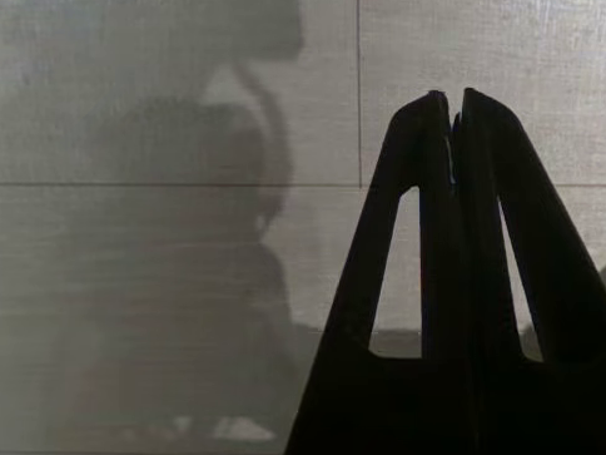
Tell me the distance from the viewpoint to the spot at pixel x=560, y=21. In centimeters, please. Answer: approximately 44.4cm
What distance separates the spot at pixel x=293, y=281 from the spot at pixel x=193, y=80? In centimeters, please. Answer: approximately 14.0cm
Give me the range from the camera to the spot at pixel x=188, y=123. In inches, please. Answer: approximately 19.4in
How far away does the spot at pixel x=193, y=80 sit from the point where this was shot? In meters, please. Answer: approximately 0.483m
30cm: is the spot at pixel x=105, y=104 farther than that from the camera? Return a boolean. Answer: true
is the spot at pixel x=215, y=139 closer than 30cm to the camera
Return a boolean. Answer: false
